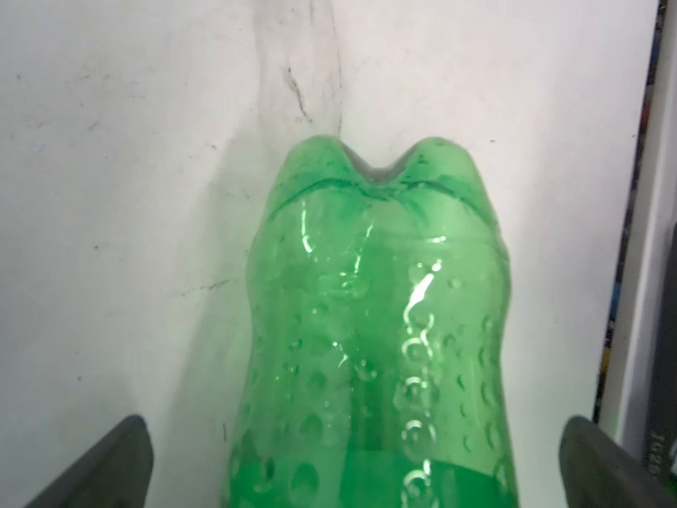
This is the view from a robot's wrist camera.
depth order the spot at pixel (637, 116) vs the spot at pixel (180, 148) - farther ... the spot at pixel (637, 116)
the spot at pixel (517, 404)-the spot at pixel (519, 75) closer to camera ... the spot at pixel (517, 404)
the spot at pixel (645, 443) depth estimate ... 15.3 cm
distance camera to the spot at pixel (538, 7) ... 17.8 cm
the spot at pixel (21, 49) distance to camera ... 13.2 cm
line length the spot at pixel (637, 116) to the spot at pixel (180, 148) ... 18.7 cm
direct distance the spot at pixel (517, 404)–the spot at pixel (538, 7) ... 15.3 cm
